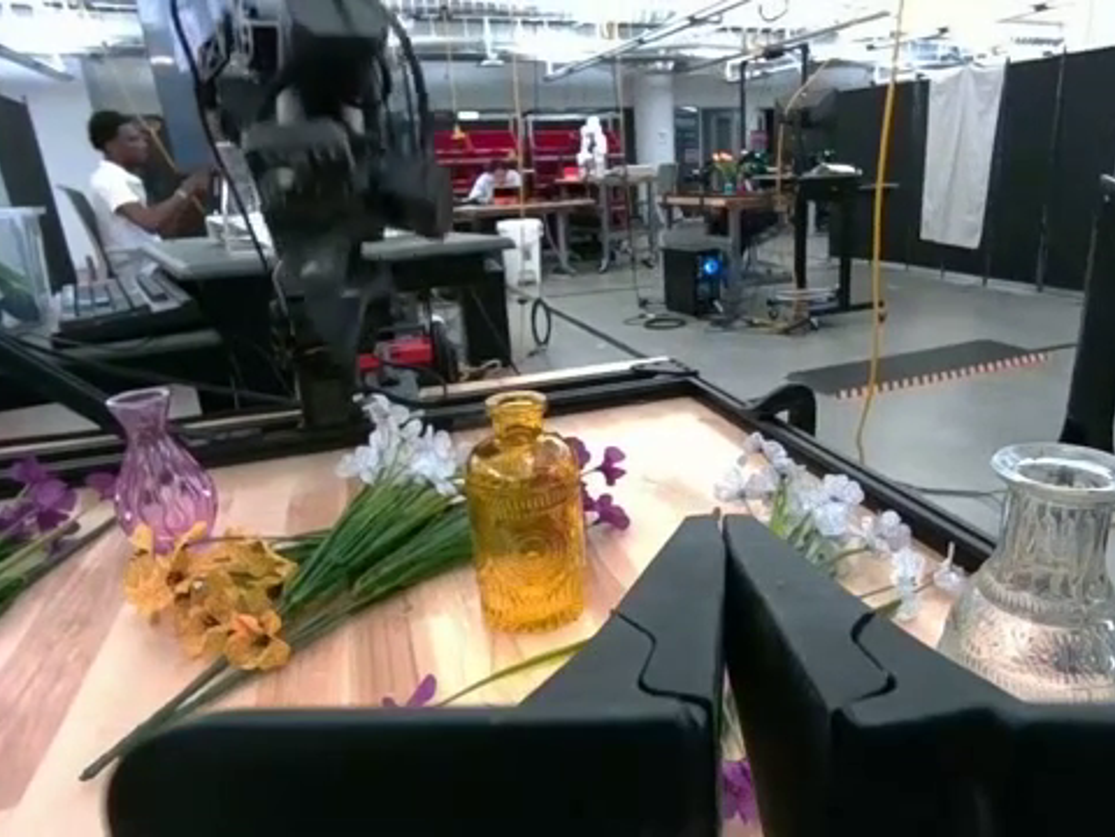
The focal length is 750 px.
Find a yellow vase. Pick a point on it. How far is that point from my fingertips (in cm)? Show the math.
Where the fingertips would meet: at (720, 551), depth ≈ 10.9 cm
Yellow vase: at (523, 463), depth ≈ 40.7 cm
Forward = object depth − fingertip depth = 40.7 − 10.9 = 29.8 cm
Right of the fingertips ≈ -7.8 cm
Down from the fingertips ≈ 0.3 cm
Total distance = √(forward² + right² + down²) = √(29.8² + (-7.8)² + 0.3²) = 30.8 cm
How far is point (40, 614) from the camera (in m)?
0.441
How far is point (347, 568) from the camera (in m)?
0.465
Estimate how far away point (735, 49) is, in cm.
554.1
